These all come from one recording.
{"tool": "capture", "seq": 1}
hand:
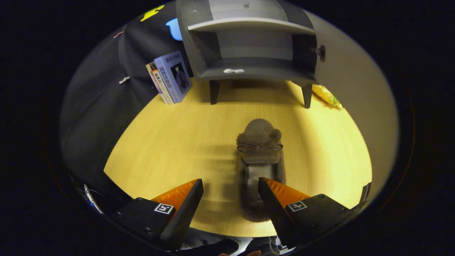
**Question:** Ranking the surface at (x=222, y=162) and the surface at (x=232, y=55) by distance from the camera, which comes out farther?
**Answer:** the surface at (x=232, y=55)

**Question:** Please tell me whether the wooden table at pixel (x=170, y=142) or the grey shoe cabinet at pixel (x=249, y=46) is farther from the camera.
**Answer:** the grey shoe cabinet

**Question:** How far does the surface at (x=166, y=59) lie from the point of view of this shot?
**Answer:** 11.4 inches

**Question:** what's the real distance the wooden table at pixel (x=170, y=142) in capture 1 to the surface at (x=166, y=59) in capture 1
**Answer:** 13.4 inches

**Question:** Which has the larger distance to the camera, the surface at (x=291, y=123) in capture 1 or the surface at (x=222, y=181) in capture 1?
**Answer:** the surface at (x=291, y=123) in capture 1

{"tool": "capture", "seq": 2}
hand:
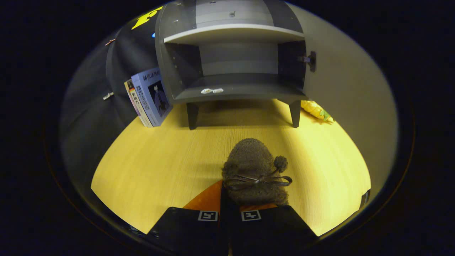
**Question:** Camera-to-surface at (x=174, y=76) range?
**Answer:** 9.7 inches

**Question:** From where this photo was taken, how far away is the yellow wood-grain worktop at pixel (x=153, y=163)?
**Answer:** 9.7 inches

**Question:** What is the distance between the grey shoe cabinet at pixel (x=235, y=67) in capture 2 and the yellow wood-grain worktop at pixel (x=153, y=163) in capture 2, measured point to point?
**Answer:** 20.6 inches

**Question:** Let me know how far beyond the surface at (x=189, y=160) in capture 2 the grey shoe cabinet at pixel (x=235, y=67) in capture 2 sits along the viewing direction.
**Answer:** 7.8 inches

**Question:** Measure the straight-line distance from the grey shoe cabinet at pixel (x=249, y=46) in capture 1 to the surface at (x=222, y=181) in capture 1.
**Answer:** 23.8 inches

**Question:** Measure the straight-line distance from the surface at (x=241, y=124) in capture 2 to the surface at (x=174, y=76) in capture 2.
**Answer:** 9.6 inches

